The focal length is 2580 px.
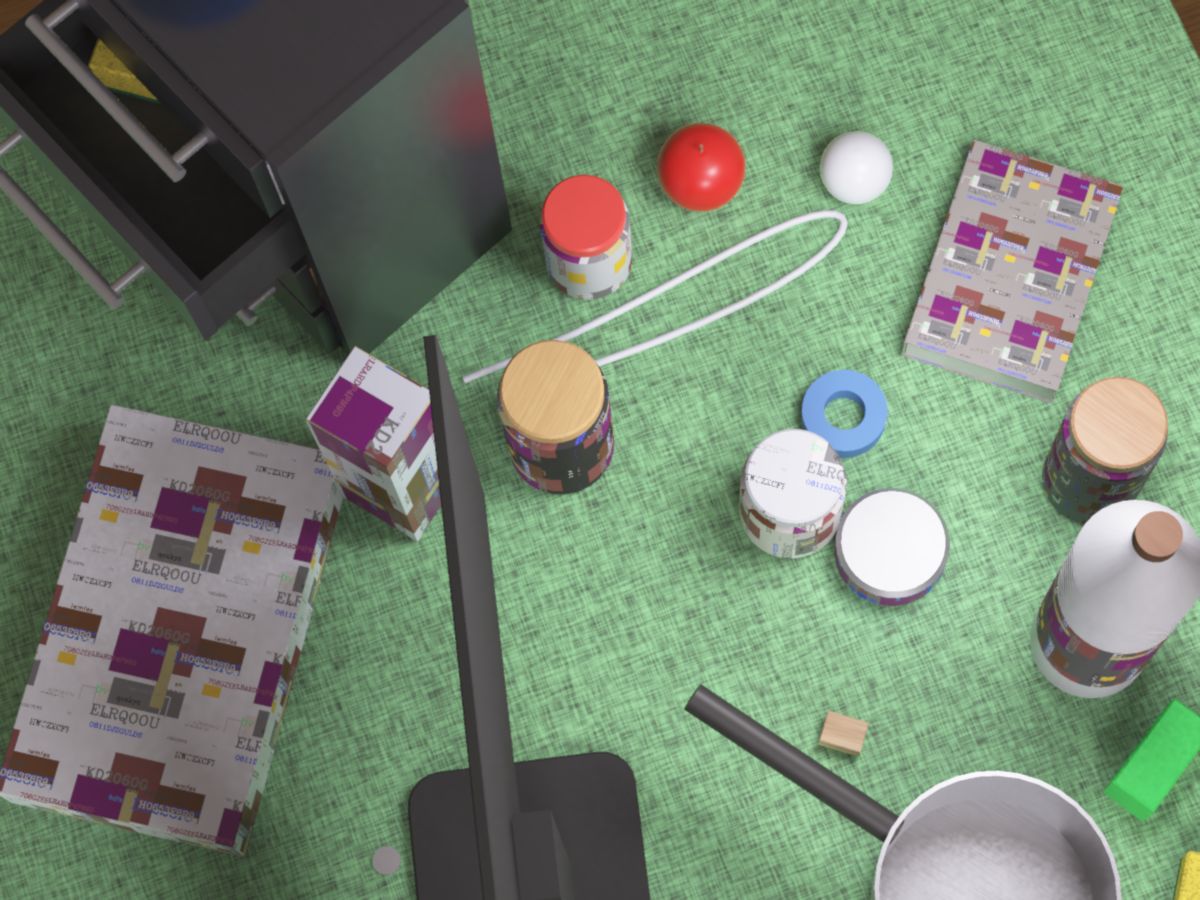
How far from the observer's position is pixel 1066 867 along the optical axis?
1880mm

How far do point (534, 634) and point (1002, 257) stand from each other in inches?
18.20

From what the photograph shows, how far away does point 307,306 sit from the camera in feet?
6.246

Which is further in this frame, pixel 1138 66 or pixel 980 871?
pixel 1138 66

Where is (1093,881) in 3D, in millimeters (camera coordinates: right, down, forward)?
(356, 311, 1861)

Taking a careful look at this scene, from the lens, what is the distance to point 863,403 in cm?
197.6

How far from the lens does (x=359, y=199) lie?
5.826ft

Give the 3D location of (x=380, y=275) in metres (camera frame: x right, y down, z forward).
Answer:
(-0.163, -0.129, 1.911)

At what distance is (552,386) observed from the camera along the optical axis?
1.855m

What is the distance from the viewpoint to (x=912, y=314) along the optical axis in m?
2.011

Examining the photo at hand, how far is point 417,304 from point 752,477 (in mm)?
318

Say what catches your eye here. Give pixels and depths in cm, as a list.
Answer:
- ball (856, 167): 199.0 cm

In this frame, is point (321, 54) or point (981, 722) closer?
point (321, 54)

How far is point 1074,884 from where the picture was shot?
6.155 ft

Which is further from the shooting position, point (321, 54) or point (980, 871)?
point (980, 871)

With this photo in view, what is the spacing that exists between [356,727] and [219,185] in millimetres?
417

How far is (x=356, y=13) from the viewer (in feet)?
5.485

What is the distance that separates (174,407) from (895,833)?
652 mm
